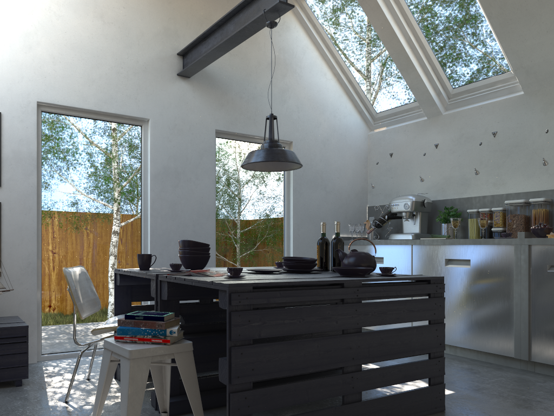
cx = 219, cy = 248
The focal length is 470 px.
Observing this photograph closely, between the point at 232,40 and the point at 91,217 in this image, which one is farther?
the point at 91,217

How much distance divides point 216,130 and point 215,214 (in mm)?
843

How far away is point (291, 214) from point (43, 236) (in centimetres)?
260

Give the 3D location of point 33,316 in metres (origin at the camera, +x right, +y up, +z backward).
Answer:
(-1.50, -0.55, -3.84)

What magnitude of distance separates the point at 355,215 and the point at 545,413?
10.6 feet

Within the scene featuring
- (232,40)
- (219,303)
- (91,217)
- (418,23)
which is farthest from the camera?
(418,23)

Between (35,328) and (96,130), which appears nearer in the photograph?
(35,328)

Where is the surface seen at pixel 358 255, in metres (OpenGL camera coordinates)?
(0.86, -0.04, -2.91)

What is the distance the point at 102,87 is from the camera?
4.12 metres

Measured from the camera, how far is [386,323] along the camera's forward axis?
2.54m

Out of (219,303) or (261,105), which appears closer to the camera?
(219,303)

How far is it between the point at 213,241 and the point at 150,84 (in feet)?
5.16

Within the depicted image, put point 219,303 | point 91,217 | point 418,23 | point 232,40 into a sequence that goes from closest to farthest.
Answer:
point 219,303
point 232,40
point 91,217
point 418,23

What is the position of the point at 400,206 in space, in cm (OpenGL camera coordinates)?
(189, 43, -491)

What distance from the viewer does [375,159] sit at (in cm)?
568

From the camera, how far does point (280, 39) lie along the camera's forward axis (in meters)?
5.10

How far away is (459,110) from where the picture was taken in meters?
4.77

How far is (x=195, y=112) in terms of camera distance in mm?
4583

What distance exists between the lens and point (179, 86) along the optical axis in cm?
449

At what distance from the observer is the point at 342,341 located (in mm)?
2381

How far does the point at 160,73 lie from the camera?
440 cm

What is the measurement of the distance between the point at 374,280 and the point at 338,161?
10.8 feet

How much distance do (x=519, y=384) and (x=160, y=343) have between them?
108 inches
